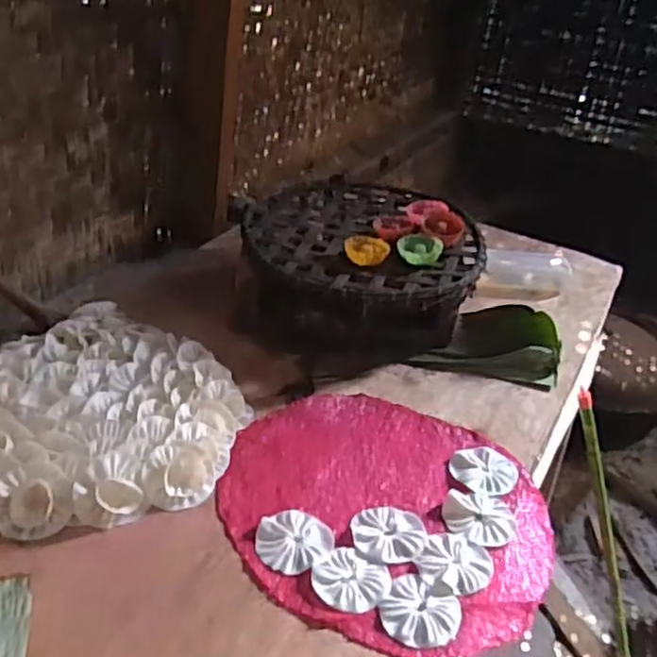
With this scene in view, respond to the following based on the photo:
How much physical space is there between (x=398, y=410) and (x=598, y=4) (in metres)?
1.86

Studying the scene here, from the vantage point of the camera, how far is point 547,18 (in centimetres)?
229.2

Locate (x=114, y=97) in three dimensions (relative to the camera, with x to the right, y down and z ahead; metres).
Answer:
(-0.352, -0.380, 1.155)

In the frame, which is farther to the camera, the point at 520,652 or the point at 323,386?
the point at 520,652

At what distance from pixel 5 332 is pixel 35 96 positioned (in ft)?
1.20

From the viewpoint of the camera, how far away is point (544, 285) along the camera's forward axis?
1211 millimetres

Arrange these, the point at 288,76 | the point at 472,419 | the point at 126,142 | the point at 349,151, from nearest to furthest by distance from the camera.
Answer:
the point at 472,419
the point at 126,142
the point at 288,76
the point at 349,151

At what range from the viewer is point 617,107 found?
7.385 feet

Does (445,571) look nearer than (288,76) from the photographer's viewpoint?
Yes

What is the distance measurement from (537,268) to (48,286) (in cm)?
84.0

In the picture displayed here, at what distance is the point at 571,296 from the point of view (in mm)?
1192

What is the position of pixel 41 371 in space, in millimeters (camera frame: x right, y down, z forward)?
(-343, 51, 838)

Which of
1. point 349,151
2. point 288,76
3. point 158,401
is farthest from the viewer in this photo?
point 349,151

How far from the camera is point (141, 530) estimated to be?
0.70 metres

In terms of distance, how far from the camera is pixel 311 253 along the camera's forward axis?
1.00 m

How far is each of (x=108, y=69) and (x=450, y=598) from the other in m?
0.93

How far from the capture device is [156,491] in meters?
0.72

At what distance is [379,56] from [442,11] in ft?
2.12

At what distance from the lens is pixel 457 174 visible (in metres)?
2.29

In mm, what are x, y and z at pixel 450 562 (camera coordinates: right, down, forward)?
(121, 231, 695)

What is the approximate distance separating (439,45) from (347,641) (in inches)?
90.37

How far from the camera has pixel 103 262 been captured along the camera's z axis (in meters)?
1.26

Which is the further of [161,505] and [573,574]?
[573,574]
